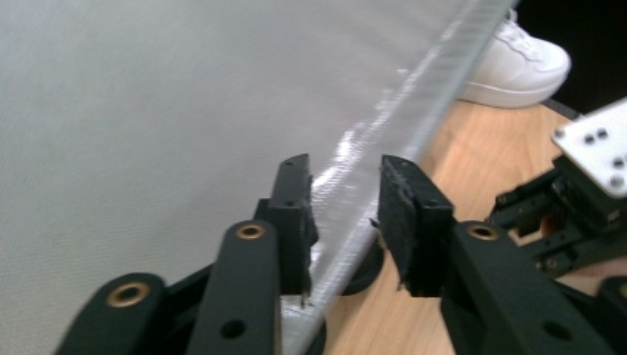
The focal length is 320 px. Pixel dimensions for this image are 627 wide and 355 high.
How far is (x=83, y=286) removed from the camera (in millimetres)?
155

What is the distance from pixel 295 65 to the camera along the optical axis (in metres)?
0.233

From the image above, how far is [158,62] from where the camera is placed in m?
0.192

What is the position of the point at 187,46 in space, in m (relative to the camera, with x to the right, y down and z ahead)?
(-0.079, -0.082, 0.200)

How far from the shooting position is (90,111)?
0.172 metres

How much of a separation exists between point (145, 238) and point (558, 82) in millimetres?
558

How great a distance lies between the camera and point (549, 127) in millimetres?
461

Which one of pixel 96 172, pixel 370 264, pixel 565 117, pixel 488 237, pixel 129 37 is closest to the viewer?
pixel 488 237

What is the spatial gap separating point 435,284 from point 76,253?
0.543ft

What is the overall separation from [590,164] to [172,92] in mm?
244

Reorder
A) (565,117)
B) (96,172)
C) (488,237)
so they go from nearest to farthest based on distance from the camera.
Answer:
(488,237)
(96,172)
(565,117)

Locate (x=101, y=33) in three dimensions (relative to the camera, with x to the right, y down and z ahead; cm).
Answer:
(-12.1, -8.2, 18.2)

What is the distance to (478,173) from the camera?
0.399m

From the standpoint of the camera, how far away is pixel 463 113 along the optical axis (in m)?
0.451

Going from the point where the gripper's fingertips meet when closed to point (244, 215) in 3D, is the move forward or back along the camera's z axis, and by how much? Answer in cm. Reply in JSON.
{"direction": "forward", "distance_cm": 8.3}

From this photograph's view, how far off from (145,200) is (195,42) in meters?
0.104

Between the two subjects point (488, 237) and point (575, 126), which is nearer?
point (488, 237)

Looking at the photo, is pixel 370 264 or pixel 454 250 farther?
pixel 370 264

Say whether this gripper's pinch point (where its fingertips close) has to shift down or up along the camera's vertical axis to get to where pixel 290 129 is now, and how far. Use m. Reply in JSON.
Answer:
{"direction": "up", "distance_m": 0.035}

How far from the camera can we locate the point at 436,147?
413 millimetres

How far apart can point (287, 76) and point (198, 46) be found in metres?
0.061

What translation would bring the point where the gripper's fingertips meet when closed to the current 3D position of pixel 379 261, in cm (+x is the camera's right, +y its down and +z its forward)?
(4.9, 7.3, 17.8)

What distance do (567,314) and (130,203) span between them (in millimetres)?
183

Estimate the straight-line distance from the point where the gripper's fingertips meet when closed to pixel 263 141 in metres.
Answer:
0.111

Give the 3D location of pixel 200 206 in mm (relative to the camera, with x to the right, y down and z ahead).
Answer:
(-65, 17, 185)

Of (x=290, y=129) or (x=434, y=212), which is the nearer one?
(x=434, y=212)

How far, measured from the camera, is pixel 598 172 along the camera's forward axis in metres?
0.175
